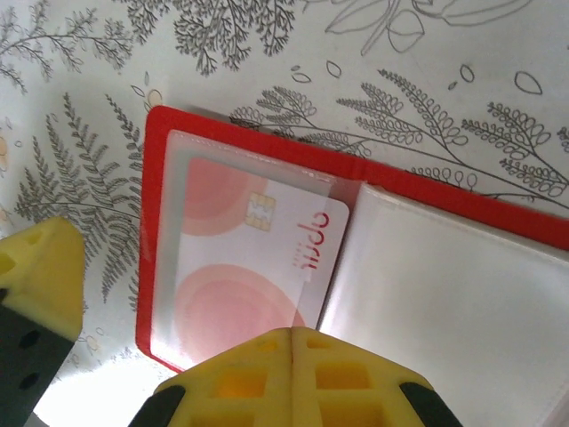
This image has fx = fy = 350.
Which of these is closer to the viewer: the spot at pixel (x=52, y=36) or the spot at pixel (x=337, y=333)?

The spot at pixel (x=337, y=333), I think.

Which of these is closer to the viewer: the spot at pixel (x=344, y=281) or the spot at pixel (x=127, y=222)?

The spot at pixel (x=344, y=281), I think.

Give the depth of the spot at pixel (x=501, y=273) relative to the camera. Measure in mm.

The camera is 90mm from the spot at pixel (x=501, y=273).

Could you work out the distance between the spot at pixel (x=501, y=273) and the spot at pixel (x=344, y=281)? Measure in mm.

Best guess: 43mm.

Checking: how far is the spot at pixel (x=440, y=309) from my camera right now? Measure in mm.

Approximately 99mm.

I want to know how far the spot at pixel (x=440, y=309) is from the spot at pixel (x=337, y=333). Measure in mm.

Roughly 34mm.

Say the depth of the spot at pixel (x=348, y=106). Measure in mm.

The spot at pixel (x=348, y=106) sits about 99mm away.

